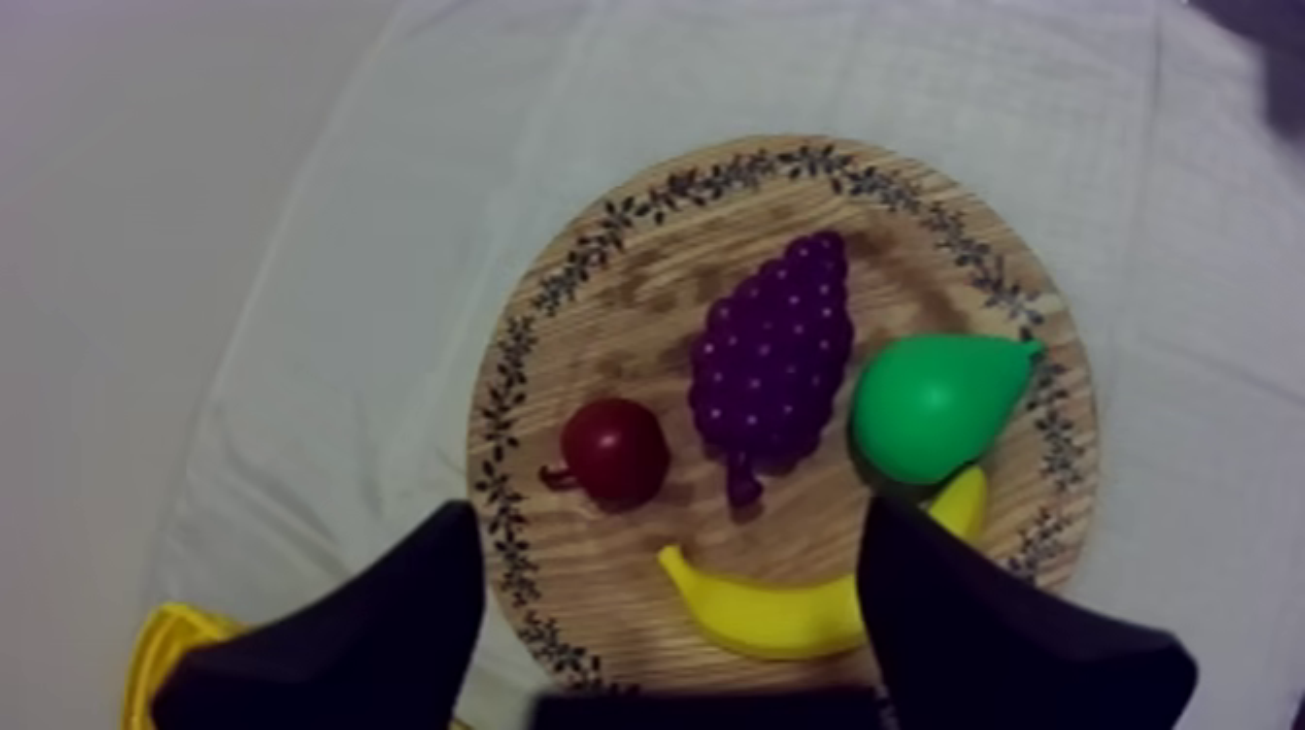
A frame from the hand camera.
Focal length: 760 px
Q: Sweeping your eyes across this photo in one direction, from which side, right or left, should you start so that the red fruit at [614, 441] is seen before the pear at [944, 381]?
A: Left
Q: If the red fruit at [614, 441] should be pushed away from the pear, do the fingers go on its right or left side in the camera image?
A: Right
